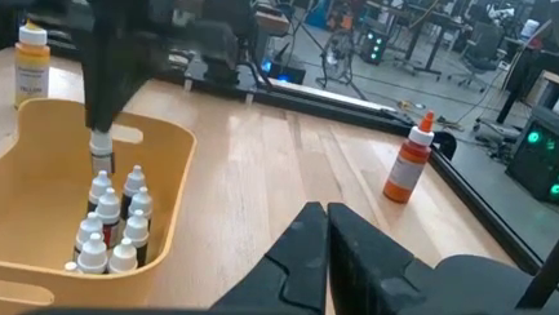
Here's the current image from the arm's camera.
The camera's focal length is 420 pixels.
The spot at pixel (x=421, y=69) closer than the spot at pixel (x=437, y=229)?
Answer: No
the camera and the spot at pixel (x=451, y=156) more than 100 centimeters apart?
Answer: No
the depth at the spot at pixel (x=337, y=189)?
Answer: I'd estimate 52.6 centimeters.
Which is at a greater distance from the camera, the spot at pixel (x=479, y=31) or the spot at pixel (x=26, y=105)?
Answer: the spot at pixel (x=479, y=31)
